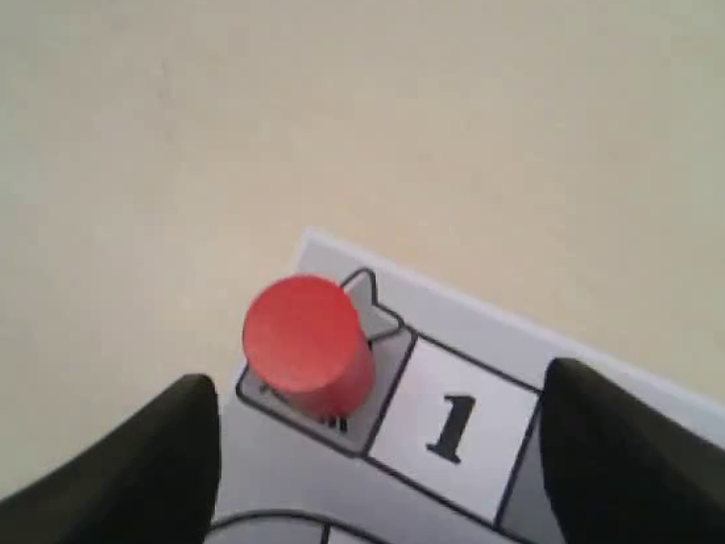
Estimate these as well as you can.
The depth of the spot at pixel (199, 50) minus the depth of the spot at pixel (339, 365) comes out to 11.0 cm.
The depth of the spot at pixel (545, 11) minus the depth of the spot at pixel (145, 470) comes out to 19.5 cm.
Along the camera's viewing axis, the spot at pixel (636, 90) is 26.3 cm out.
The camera is separated from the spot at pixel (608, 199) by 24.8 cm.
The spot at pixel (339, 365) lies at a distance from the spot at pixel (145, 470) of about 9.7 cm.
From where the picture was taken, the spot at pixel (36, 435) is about 23.7 cm away.
Measured in 3D, the distance from the spot at pixel (545, 11) to the spot at pixel (199, 50) is 15.1 cm.
